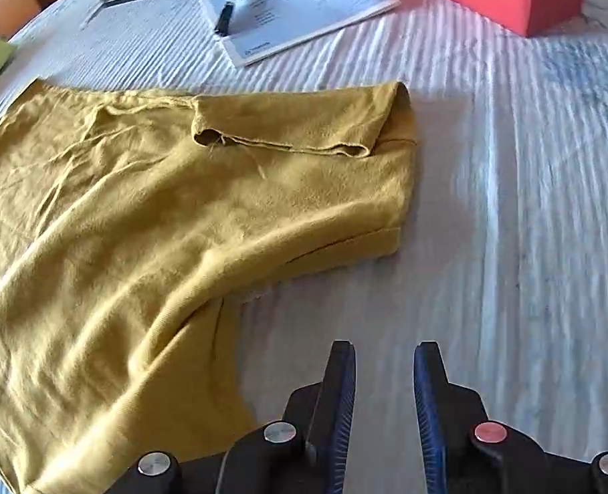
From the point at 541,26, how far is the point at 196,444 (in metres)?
0.401

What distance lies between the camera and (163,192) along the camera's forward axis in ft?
0.875

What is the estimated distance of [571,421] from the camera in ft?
0.494

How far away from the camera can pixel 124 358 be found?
22.2cm

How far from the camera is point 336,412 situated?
0.088 m

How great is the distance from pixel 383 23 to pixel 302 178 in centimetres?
18.9

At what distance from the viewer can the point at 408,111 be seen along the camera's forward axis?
25.3 cm

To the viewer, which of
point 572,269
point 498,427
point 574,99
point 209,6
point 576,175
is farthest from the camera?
point 209,6

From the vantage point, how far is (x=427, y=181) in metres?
0.234

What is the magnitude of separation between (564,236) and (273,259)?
160 millimetres

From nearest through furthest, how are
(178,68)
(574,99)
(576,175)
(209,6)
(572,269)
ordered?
(572,269) → (576,175) → (574,99) → (178,68) → (209,6)

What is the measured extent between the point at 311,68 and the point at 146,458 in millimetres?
307

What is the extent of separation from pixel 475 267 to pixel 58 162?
37.0 cm

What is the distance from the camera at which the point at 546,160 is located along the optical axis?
22.1 cm

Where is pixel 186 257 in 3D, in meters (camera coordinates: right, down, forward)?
(-0.072, 0.006, 0.244)

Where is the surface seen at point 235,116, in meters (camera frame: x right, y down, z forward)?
(-0.050, -0.090, 0.275)

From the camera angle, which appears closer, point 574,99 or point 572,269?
point 572,269

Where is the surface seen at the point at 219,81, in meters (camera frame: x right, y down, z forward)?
(-0.078, -0.143, 0.336)

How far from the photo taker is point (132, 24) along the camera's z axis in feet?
1.542

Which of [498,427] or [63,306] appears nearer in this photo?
[498,427]

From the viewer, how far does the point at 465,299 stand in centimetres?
19.5

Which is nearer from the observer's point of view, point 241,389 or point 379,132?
point 241,389

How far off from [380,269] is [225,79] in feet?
0.748
